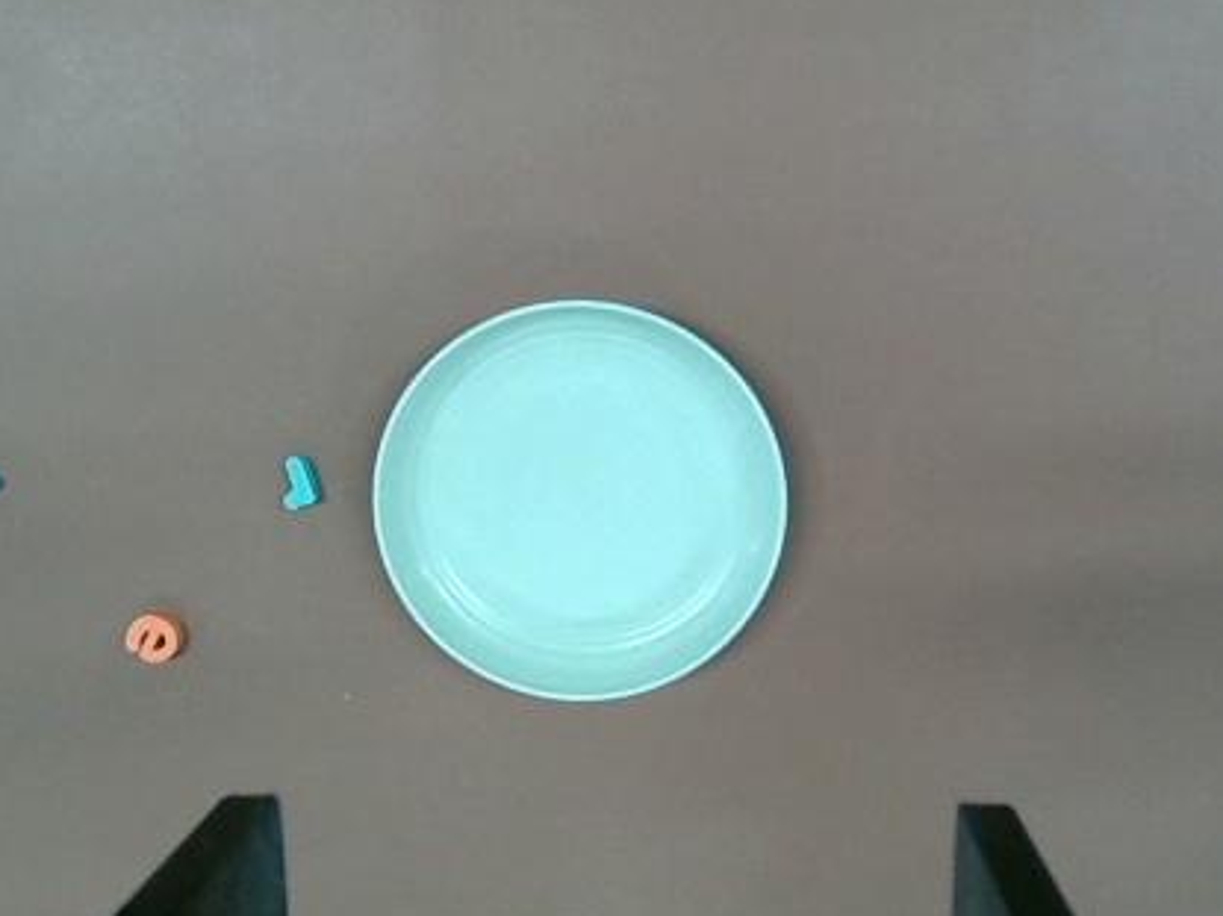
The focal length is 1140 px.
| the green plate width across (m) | 0.200 |
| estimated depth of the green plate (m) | 0.570 |
